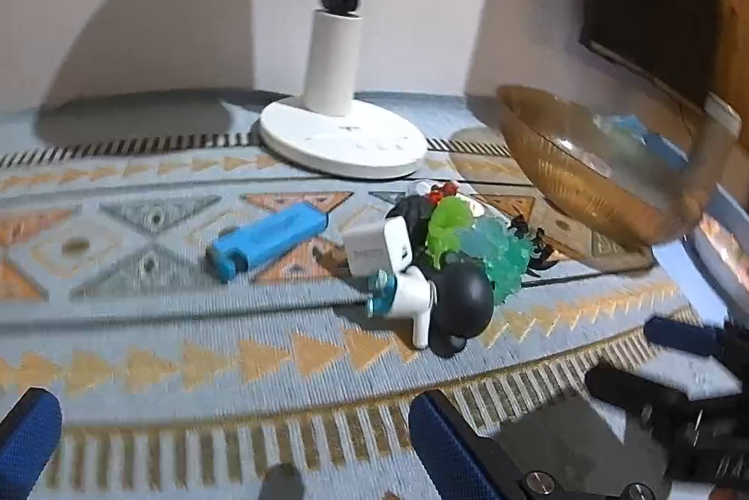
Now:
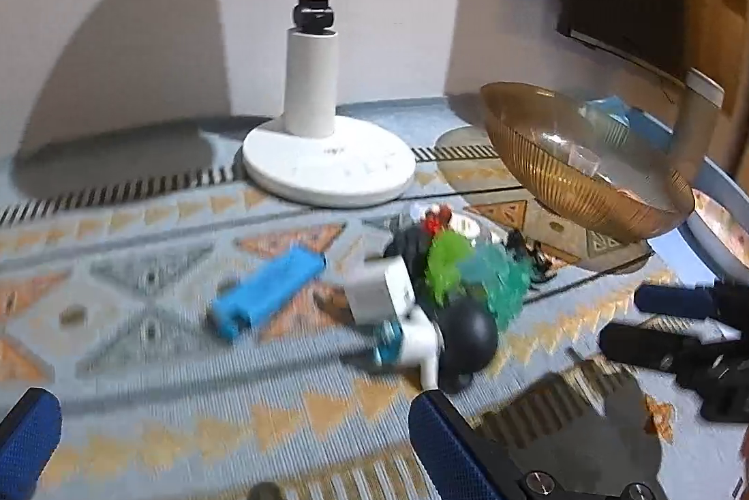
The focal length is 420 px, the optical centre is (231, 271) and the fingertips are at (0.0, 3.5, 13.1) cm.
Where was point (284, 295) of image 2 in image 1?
[284, 245]
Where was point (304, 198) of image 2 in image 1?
[315, 165]
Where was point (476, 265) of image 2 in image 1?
[477, 239]
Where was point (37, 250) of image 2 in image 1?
[50, 189]
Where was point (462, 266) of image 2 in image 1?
[462, 236]
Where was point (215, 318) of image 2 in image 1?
[213, 257]
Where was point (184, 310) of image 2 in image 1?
[184, 250]
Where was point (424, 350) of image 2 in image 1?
[418, 305]
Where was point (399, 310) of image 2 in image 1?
[396, 265]
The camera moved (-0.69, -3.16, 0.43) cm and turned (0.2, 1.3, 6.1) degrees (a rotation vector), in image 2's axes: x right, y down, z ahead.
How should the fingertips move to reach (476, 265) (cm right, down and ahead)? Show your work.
In image 1: (477, 239)
Lens distortion: too large to triangulate
Estimated depth ≈ 22.2 cm
Right of the camera ≈ 14.8 cm
Down from the camera ≈ -0.3 cm
From the fingertips = (right, down, depth) - fingertips = (14.8, -0.3, 22.2) - (0.0, 3.5, 13.1) = (14.8, -3.8, 9.1) cm
Between the fingers? no
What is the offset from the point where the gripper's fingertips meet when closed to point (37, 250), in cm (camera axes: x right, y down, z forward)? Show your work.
In image 1: (50, 189)
Lens distortion: too large to triangulate
Estimated depth ≈ 29.3 cm
Right of the camera ≈ -14.6 cm
Down from the camera ≈ -1.6 cm
From the fingertips = (right, down, depth) - fingertips = (-14.6, -1.6, 29.3) - (0.0, 3.5, 13.1) = (-14.6, -5.1, 16.2) cm
Between the fingers? no
